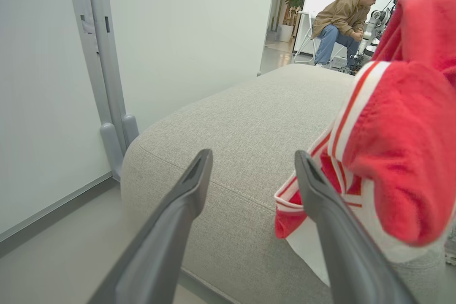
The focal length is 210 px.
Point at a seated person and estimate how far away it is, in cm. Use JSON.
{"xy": [340, 20], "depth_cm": 219.2}
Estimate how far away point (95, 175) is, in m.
0.572
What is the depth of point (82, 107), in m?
0.481
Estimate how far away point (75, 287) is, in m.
0.414
